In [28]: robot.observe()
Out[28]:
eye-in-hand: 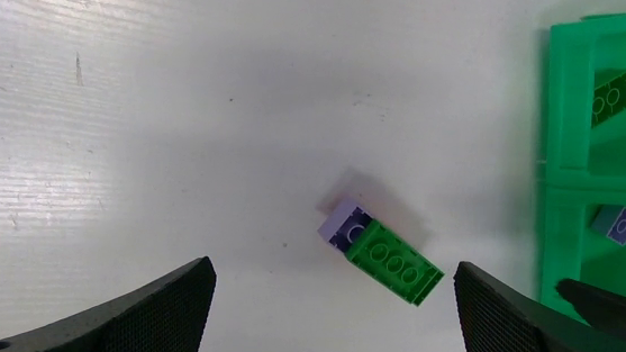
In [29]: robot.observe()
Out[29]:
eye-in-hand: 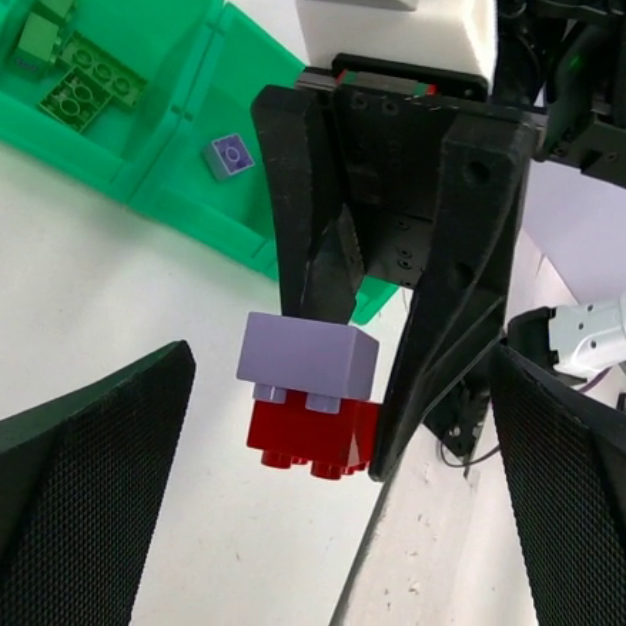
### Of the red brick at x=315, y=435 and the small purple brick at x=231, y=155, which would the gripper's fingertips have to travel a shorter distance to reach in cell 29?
The red brick

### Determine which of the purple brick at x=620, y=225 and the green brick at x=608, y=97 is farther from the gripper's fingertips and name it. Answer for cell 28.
The purple brick

